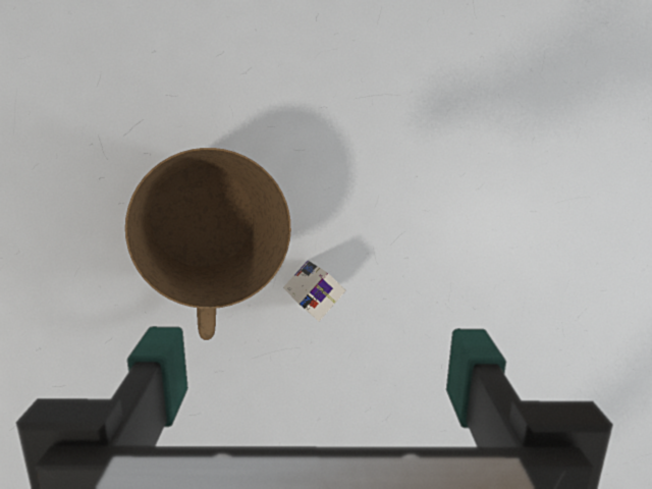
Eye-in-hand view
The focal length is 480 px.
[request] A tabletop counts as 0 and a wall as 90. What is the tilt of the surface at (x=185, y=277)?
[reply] 83°
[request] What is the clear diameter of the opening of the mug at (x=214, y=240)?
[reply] 95mm
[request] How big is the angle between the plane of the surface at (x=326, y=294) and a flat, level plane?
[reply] 0°
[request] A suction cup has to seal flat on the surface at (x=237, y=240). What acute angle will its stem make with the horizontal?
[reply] 89°
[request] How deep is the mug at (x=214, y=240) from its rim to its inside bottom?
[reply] 87mm
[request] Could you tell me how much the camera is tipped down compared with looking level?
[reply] 70°
